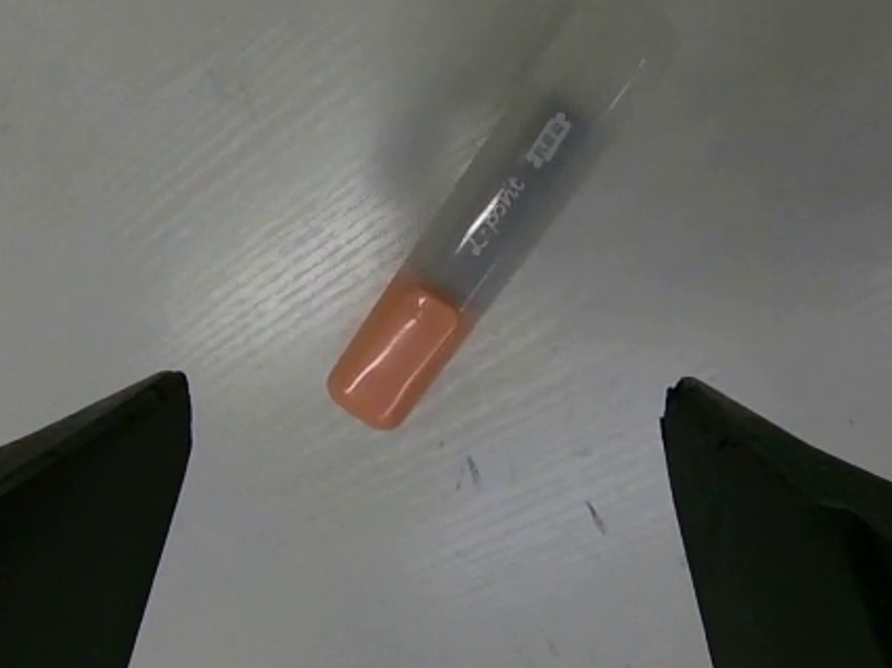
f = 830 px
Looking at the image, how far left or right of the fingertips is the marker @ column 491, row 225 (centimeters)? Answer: right: 1.4
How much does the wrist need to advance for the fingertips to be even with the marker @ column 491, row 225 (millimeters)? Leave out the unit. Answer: 57
